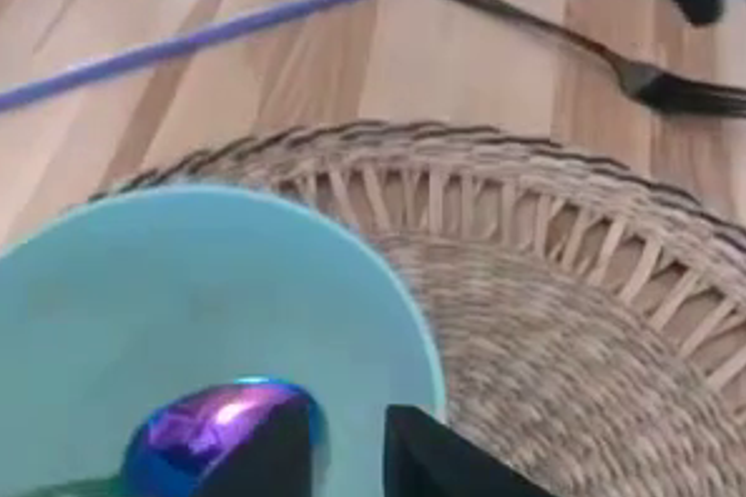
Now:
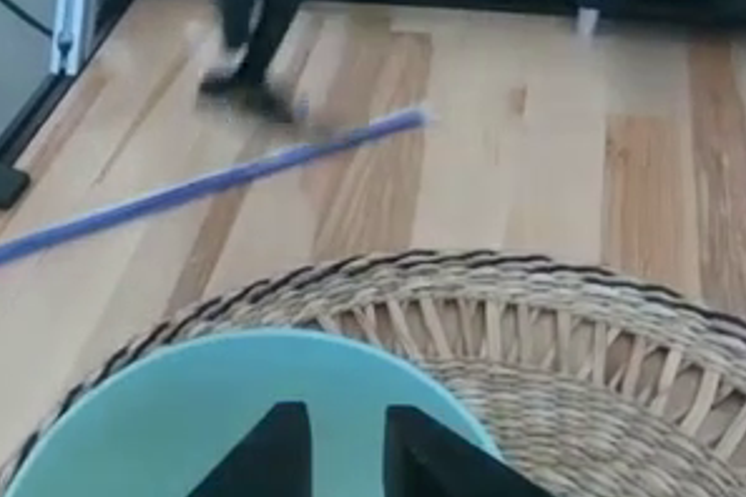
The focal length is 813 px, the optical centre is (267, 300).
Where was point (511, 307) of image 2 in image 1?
[455, 179]
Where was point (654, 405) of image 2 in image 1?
[592, 275]
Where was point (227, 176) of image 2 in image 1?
[172, 45]
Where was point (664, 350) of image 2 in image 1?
[607, 221]
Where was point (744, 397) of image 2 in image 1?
[683, 268]
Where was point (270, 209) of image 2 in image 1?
[213, 79]
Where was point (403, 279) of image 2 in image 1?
[346, 150]
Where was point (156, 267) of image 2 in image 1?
[95, 137]
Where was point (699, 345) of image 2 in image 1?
[643, 216]
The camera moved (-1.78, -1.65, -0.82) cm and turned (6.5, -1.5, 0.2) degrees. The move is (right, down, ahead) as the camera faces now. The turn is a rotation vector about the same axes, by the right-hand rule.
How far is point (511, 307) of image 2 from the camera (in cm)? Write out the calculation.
Match in image 1: (455, 179)
Lens distortion: small
Without the rotation = (455, 179) rotated by (-6.5, 1.5, -0.2) degrees = (475, 271)
Disparity in x = 475 - 511 = -36 px
Pixels from centre = 475 - 267 = 208 px
Depth = (focal length · move right - pixels from centre · move ahead) / disparity = (813 · (-1.78) - 208 · (-0.82)) / (-36) = (-1447.14 - (-170.56)) / (-36) = -1276.58 / (-36) = 35.5 cm
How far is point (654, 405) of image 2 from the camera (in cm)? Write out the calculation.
Match in image 1: (592, 275)
Lens distortion: small
Without the rotation = (592, 275) rotated by (-6.5, 1.5, -0.2) degrees = (618, 366)
Disparity in y = 366 - 405 = -39 px
Pixels from centre = 366 - 300 = 66 px
Depth = (focal length · move down - pixels from centre · move ahead) / disparity = (813 · (-1.65) - 66 · (-0.82)) / (-39) = (-1341.45 - (-54.12)) / (-39) = -1287.33 / (-39) = 33.0 cm
